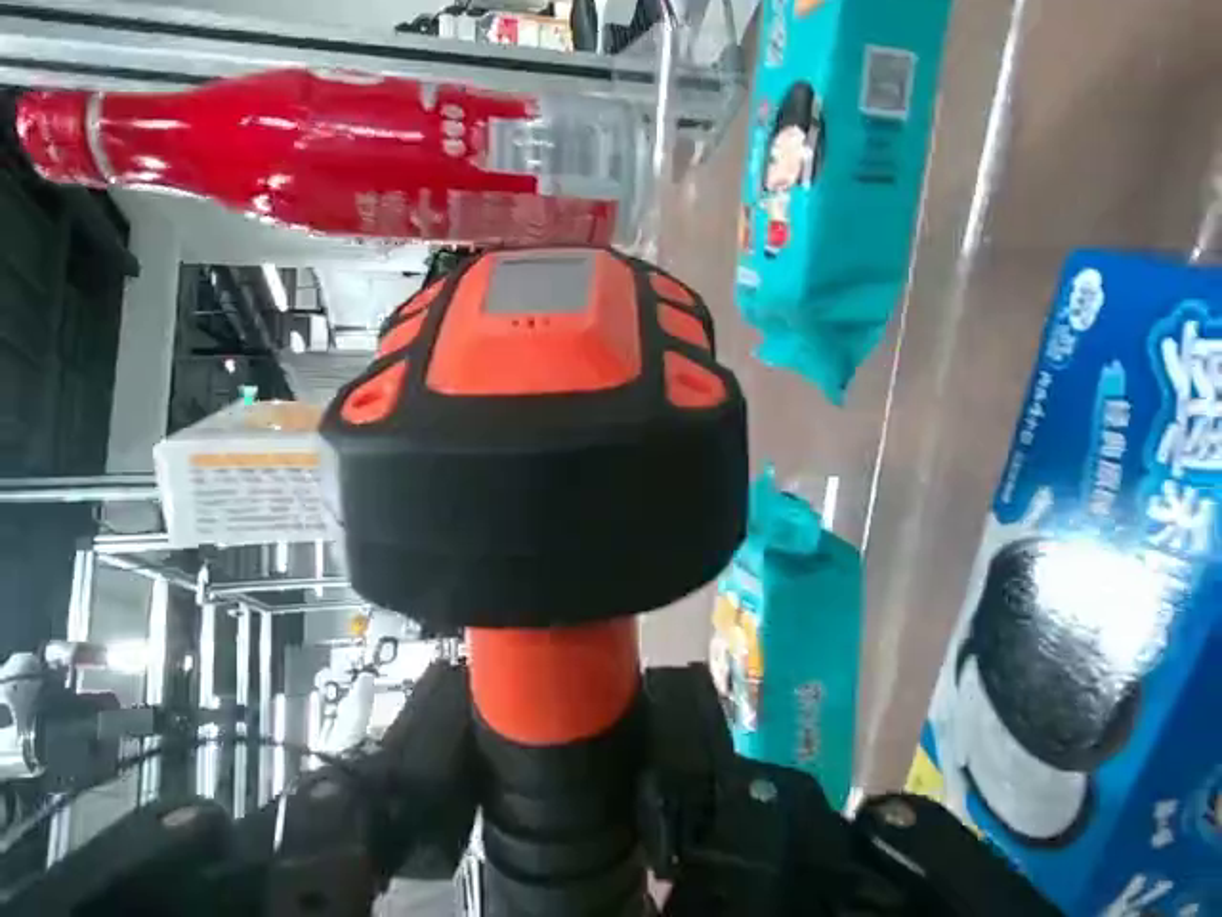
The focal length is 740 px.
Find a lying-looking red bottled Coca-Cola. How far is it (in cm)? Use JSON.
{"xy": [285, 148], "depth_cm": 22.7}
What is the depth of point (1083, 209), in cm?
25.2
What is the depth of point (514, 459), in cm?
8.0
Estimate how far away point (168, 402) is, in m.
5.09
